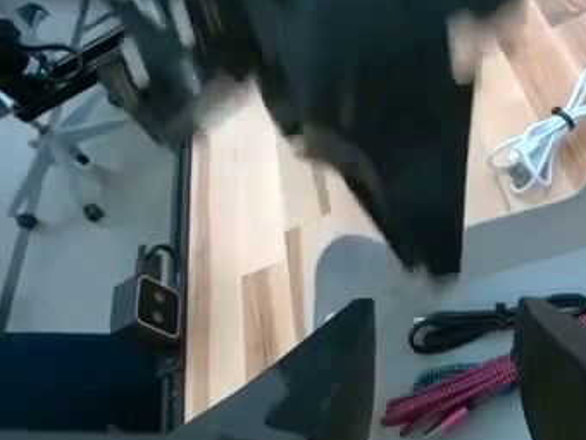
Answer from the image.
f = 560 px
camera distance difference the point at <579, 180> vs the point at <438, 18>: 21.5 cm
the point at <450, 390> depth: 31.3 cm
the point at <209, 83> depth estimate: 20.9 cm
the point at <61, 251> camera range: 230.7 cm
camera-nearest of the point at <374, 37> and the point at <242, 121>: the point at <374, 37>
